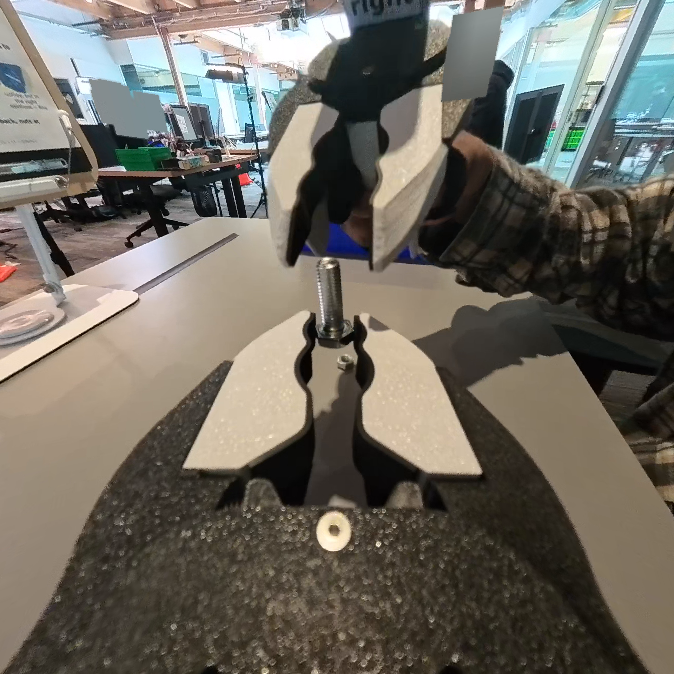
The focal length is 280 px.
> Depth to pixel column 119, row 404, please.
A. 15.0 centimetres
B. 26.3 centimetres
B. 26.3 centimetres
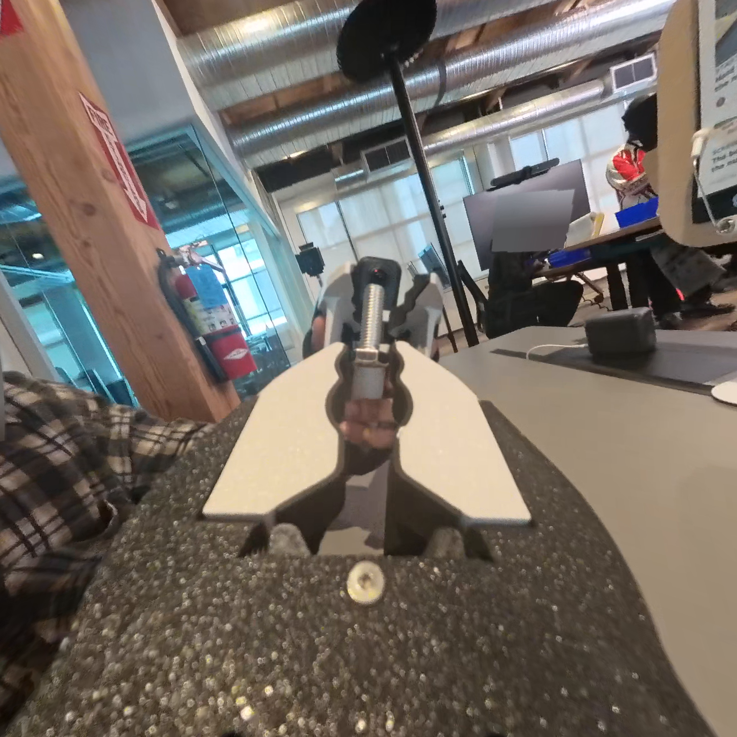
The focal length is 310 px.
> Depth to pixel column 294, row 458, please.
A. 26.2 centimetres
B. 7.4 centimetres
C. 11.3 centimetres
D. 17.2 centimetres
B. 7.4 centimetres
